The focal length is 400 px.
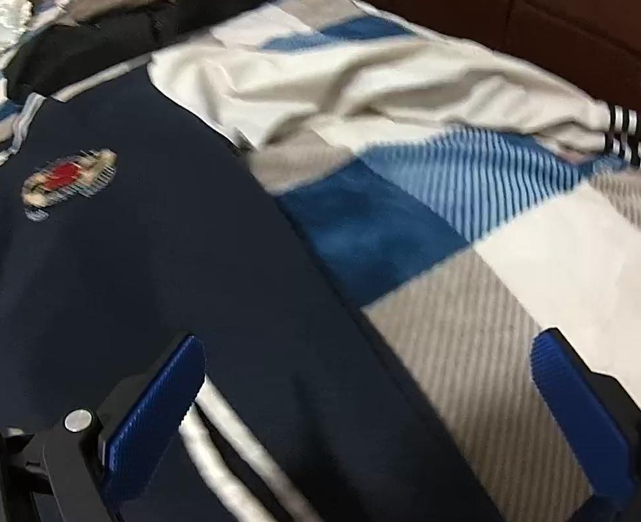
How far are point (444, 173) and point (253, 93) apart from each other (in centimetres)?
19.4

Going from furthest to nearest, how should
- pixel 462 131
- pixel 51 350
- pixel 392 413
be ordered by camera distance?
pixel 462 131 → pixel 51 350 → pixel 392 413

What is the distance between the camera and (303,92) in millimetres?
356

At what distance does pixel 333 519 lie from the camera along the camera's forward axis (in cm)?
15.4

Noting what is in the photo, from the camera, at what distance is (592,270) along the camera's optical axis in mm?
228

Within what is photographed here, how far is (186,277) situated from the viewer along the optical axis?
24.1cm

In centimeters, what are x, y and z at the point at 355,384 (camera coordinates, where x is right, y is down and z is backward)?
(1.6, 5.9, -18.4)

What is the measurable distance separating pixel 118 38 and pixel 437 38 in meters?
0.500

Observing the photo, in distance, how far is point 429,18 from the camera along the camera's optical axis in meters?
0.846

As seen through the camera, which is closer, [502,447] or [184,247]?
[502,447]

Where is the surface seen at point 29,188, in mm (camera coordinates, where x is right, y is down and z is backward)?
(-303, -65, -329)

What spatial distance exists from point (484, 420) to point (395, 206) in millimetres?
159

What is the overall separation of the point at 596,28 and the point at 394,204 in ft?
1.908

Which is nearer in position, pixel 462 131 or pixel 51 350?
pixel 51 350

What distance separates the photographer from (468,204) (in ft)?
0.900

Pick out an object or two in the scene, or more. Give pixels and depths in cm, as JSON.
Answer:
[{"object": "navy jacket", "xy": [120, 264], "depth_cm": 25.6}, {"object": "black-and-white striped cuff", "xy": [624, 136], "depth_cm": 29.8}, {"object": "checked bedspread", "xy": [565, 277], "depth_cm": 22.8}]

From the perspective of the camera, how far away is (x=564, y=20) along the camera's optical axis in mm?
534

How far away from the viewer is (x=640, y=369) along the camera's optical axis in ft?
0.598
